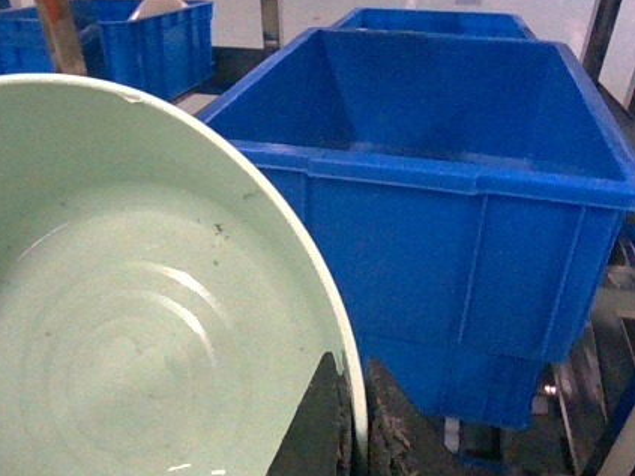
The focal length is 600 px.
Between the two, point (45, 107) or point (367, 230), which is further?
point (367, 230)

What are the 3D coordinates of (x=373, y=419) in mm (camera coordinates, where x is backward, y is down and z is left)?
(-83, 25, -8)

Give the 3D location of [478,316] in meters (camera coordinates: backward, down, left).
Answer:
(-0.501, 0.065, -0.132)

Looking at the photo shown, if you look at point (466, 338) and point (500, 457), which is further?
point (500, 457)

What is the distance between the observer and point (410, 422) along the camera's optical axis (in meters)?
0.081

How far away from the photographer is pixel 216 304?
5.26 inches

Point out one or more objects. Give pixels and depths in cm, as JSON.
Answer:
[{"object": "green bowl", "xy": [60, 361], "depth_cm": 14.1}, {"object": "large blue tub", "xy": [449, 195], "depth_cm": 44.4}]

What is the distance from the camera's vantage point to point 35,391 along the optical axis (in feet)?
0.462

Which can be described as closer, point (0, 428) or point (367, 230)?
point (0, 428)

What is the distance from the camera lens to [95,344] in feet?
0.459

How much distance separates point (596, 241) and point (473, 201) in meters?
0.094

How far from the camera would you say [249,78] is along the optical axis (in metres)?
0.643

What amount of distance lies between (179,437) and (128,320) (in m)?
0.029

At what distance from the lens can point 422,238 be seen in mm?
470

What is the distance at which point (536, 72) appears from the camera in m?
0.822

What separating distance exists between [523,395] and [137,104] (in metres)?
0.933

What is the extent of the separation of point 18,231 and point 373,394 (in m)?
0.096

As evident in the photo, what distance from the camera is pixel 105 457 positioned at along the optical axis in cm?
13.8
